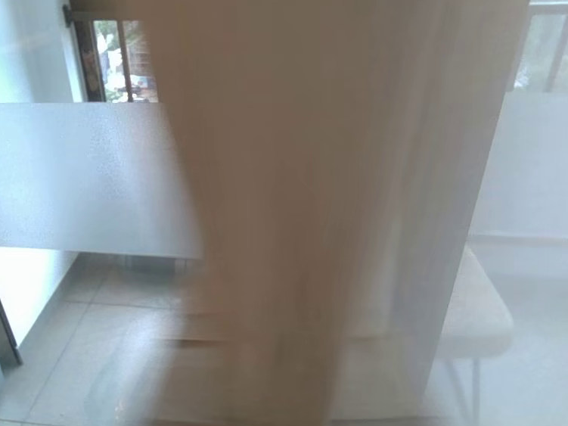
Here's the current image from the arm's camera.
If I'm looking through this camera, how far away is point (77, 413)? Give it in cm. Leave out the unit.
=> 147.6
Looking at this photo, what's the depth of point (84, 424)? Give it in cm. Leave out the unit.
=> 144.5
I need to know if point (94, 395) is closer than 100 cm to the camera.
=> no
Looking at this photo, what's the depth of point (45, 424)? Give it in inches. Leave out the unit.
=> 56.4
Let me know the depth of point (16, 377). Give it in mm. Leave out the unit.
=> 1564
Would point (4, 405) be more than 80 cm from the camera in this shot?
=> yes
